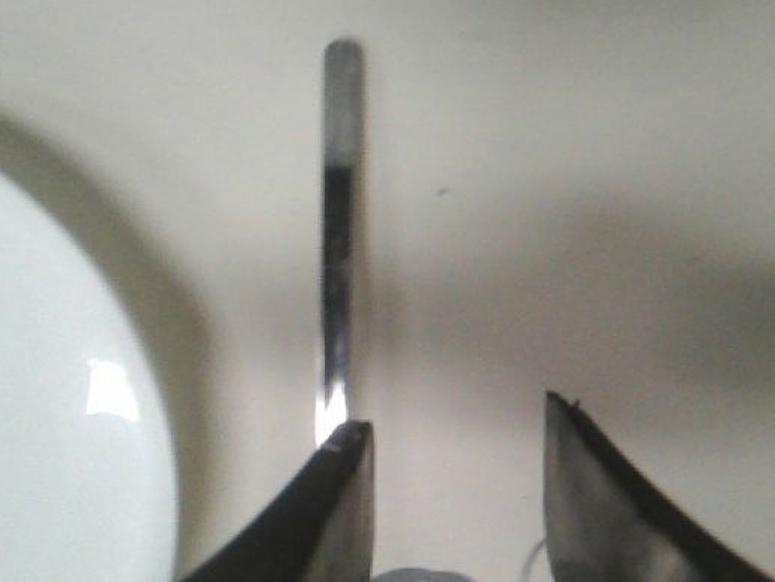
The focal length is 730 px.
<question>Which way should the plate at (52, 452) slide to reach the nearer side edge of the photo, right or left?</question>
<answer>left</answer>
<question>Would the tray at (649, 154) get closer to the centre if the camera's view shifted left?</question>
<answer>no</answer>
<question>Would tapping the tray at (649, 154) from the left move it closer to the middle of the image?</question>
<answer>no</answer>
